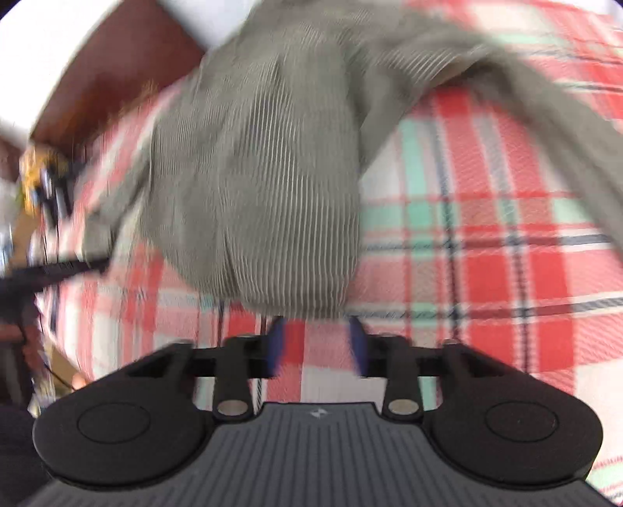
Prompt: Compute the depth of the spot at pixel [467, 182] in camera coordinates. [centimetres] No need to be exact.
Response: 19 cm.

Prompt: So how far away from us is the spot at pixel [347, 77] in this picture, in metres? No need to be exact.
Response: 0.23 m.

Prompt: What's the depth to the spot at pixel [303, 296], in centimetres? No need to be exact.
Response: 19 cm.

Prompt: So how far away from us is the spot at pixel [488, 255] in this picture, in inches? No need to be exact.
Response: 7 in.

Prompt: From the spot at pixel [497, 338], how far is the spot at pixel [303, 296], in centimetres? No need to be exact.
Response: 13 cm.

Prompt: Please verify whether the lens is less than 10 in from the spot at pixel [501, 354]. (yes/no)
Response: Yes.

